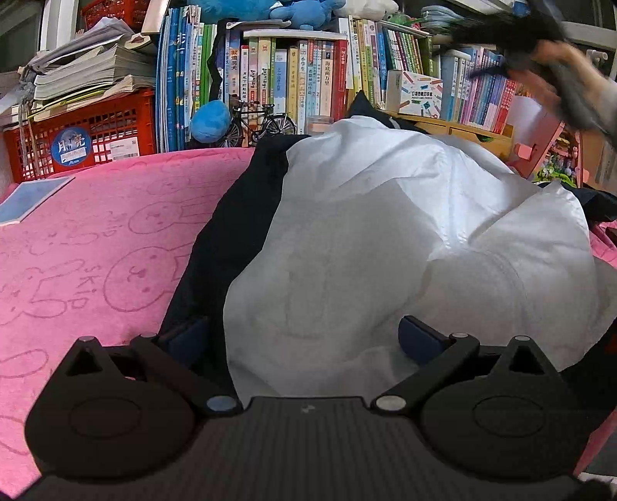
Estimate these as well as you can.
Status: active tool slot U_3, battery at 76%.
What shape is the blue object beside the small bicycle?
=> Roughly round
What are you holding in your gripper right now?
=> Nothing that I can see
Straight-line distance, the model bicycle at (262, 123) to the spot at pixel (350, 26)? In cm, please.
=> approx. 29.1 cm
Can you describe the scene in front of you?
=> A black and white piece of fabric lies crumpled across a pink surface with outlined cartoon figures on it. Behind it are rows of books, a red crate with papers piled on it, a small model bicycle and some plush toys on top. Another gripper, blurred, is at the upper right with a hand near it.
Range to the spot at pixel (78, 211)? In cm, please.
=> approx. 27.1 cm
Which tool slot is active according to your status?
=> U_3
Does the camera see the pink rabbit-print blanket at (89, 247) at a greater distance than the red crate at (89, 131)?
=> no
